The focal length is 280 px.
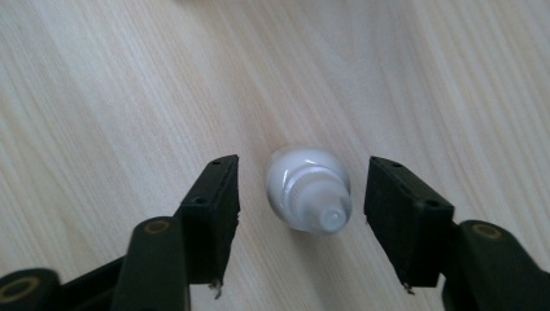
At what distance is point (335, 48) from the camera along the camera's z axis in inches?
5.89

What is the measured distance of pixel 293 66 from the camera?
0.489ft

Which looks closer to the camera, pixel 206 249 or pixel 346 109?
pixel 206 249

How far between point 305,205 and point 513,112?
0.474 feet

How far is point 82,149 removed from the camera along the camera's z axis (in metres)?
0.145

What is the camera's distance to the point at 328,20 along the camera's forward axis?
0.148m

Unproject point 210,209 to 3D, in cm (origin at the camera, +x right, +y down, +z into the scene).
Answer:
(-1.6, 1.3, 6.9)

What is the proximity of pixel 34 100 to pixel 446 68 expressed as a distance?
21.8 cm

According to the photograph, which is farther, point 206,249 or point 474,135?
point 474,135

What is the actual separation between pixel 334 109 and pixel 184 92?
79 millimetres

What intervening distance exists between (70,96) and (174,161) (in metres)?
0.061

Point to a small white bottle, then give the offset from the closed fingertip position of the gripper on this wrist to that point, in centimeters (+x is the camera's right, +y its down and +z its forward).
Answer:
(309, 191), offset (0.4, 0.6, -1.1)

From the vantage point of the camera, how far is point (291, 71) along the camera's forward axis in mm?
149

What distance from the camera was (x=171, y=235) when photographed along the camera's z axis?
2.48 inches

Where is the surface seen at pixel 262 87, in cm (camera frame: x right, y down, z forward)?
(-0.6, -3.6, 14.9)

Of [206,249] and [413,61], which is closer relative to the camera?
[206,249]

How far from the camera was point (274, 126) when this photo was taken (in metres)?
0.151

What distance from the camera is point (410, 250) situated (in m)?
0.072
